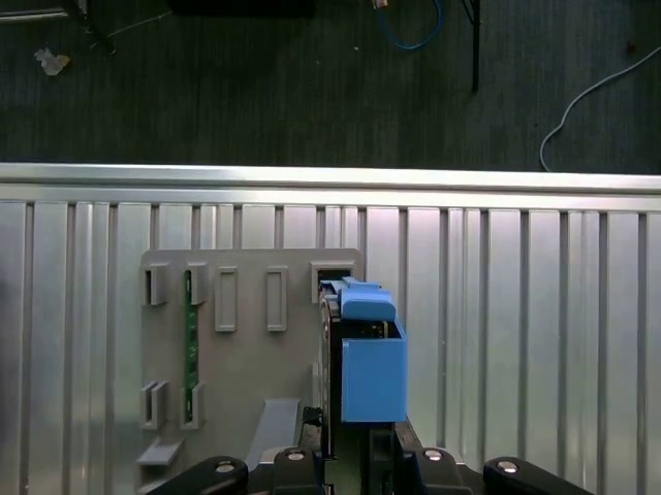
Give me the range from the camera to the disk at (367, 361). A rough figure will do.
About 12 centimetres.
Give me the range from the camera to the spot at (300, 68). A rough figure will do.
About 121 centimetres.
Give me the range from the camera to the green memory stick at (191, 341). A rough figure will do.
About 36 centimetres.
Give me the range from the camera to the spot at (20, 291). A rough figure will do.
About 38 centimetres.
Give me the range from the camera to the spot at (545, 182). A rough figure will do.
About 40 centimetres.
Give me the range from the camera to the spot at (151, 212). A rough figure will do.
About 39 centimetres.
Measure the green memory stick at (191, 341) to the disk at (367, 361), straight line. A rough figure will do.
About 29 centimetres.
